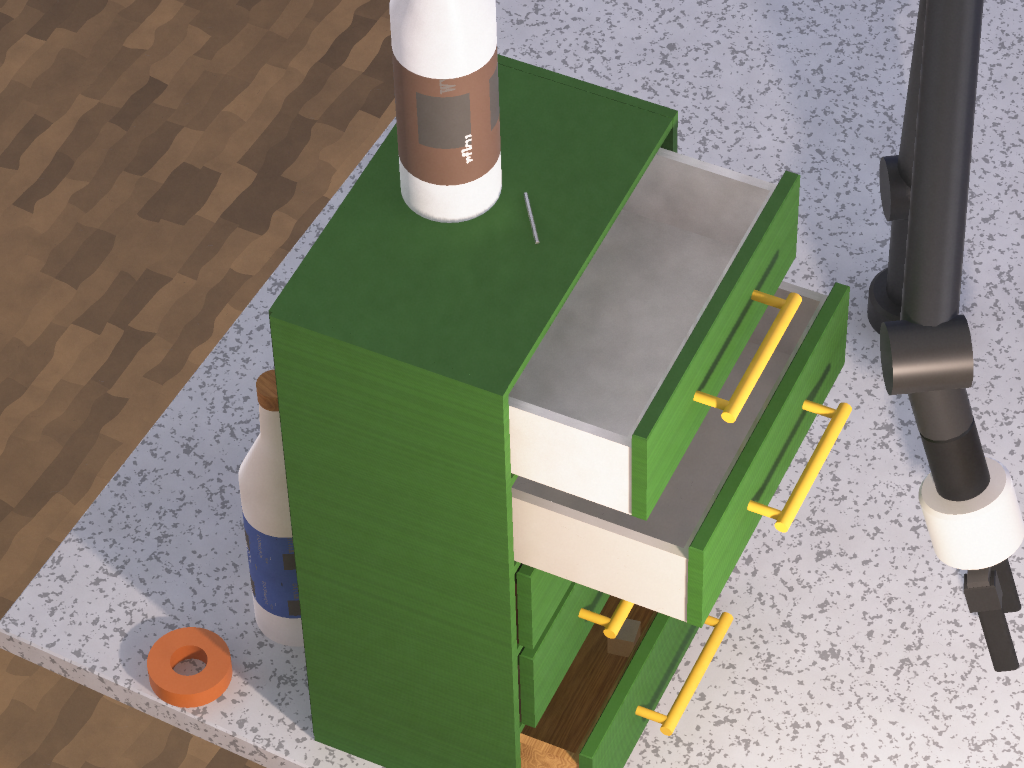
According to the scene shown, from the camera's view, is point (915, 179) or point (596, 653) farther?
point (596, 653)

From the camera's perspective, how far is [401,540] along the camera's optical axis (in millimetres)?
2853

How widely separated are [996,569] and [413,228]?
1.996 ft

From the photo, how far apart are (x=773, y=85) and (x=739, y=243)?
75.5 centimetres

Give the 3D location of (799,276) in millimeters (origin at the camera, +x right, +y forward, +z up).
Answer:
(266, 3454, 100)

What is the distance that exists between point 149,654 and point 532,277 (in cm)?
61.5

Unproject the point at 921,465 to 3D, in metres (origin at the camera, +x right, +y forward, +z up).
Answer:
(0.363, 3.304, -0.072)

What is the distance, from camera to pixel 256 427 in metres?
3.349

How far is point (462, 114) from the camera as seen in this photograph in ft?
8.833

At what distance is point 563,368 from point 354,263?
0.185m

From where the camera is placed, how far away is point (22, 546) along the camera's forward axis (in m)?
4.183

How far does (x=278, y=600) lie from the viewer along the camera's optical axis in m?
3.143

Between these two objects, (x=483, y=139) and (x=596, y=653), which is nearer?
(x=483, y=139)

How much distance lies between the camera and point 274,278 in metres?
3.466

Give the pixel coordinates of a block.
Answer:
(625, 638)

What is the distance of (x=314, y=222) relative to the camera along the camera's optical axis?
351.2cm

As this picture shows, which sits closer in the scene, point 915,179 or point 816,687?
point 915,179

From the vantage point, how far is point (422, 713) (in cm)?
301.9
